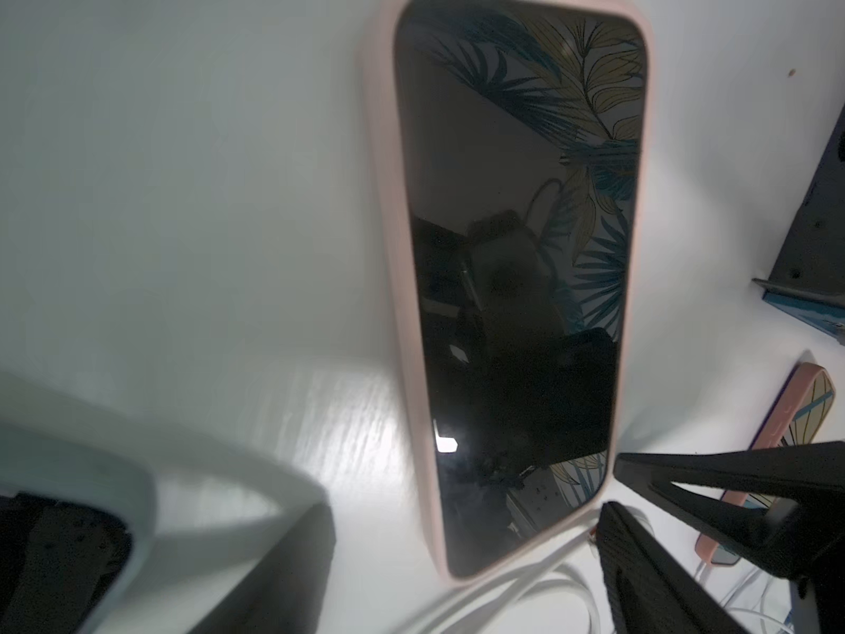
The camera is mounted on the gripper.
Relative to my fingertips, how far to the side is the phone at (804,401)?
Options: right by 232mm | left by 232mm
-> right by 232mm
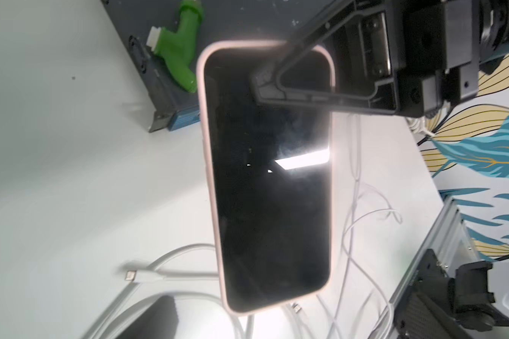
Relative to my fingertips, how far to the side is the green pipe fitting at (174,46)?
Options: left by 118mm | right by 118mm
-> left by 118mm
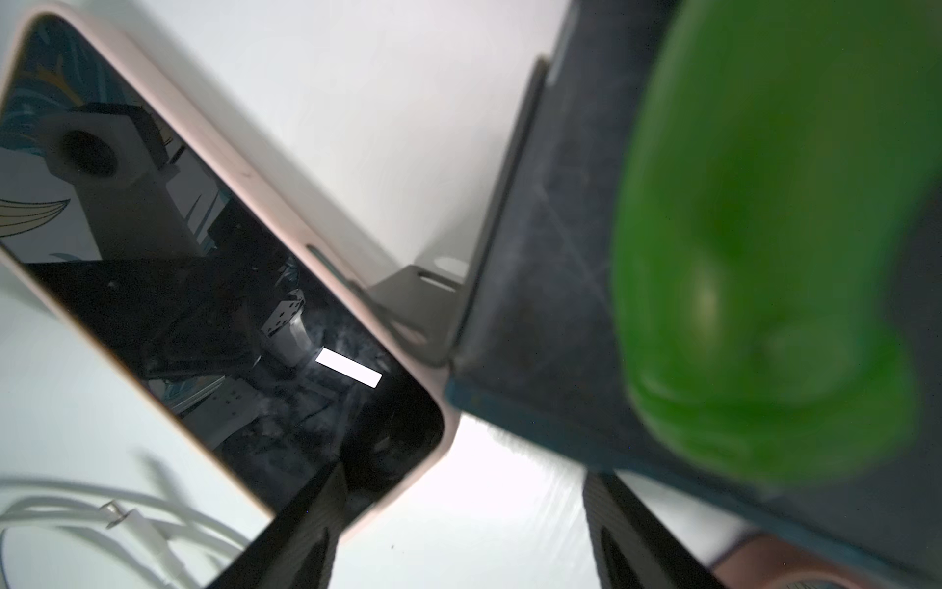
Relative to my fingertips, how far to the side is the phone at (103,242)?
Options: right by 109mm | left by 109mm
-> left by 109mm
